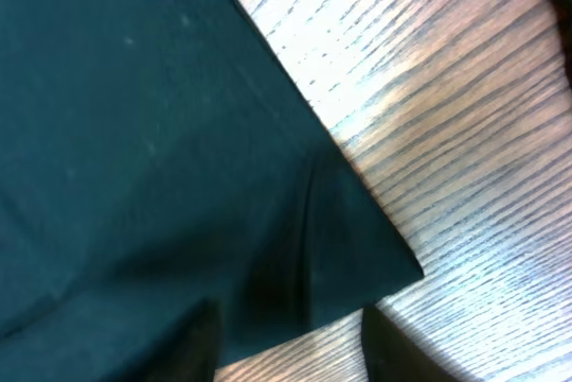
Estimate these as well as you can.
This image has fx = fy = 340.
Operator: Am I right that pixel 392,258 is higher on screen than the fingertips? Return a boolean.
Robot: True
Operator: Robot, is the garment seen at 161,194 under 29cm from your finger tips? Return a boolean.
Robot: True
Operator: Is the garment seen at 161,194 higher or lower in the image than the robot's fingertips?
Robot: Higher
